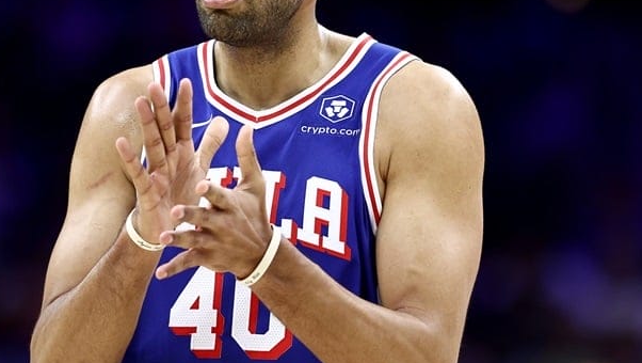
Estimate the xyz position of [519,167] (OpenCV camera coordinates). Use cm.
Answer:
(144, -10, 2234)

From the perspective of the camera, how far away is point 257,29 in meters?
8.33

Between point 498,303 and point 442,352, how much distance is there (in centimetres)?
1346

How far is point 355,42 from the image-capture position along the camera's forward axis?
8.97 meters

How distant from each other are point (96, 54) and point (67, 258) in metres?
15.0

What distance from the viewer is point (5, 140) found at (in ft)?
73.6

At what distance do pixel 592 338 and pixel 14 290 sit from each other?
13.0 feet

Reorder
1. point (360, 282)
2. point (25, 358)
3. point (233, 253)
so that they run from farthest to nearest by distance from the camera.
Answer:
point (25, 358) > point (360, 282) > point (233, 253)

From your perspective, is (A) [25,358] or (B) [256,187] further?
(A) [25,358]

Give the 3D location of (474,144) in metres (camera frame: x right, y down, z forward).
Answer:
(0.42, -0.10, 8.39)

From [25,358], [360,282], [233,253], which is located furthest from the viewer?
[25,358]

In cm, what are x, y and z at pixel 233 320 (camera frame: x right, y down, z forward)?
(-23, 36, 807)

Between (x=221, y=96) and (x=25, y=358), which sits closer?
(x=221, y=96)

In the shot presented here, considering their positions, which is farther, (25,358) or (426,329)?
(25,358)

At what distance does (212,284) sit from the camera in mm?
8169

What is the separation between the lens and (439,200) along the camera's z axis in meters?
8.14

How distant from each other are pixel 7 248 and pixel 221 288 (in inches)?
531

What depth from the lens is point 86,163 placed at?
8587mm

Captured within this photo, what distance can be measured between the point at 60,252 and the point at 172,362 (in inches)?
19.1

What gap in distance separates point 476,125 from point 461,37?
15.0 m

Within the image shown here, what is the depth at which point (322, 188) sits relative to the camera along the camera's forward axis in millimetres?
8198

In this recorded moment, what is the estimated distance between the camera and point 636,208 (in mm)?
21817

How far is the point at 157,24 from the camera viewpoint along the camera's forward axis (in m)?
23.4
